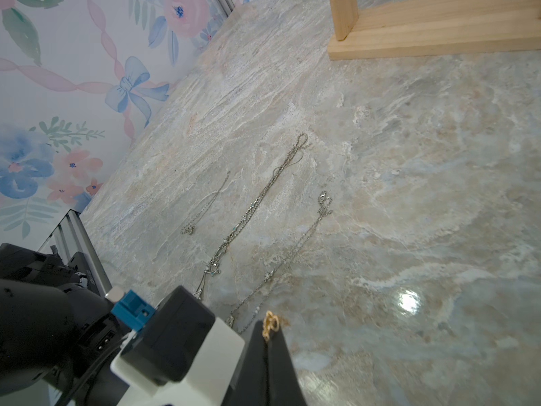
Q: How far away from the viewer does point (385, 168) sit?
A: It's about 23.4 cm away.
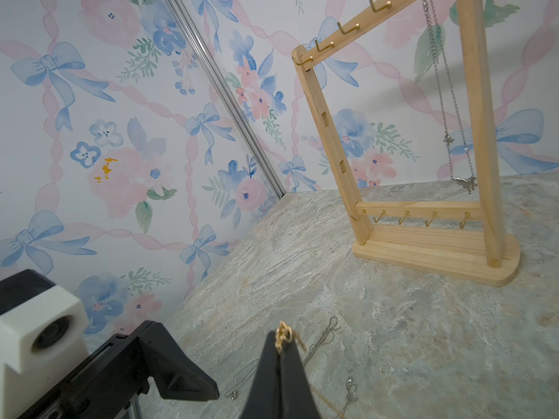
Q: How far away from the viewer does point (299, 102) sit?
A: It's about 69.9 cm away.
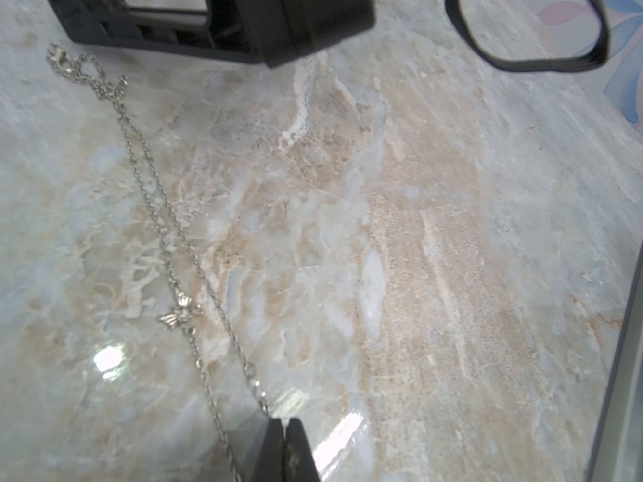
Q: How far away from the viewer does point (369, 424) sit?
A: It's about 11.5 cm away.
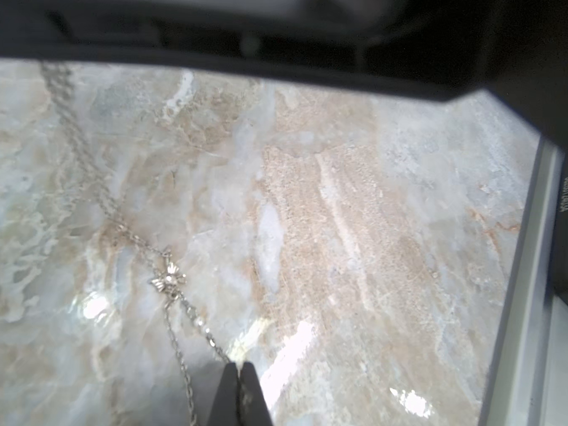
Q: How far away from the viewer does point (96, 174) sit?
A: It's about 9.9 cm away.
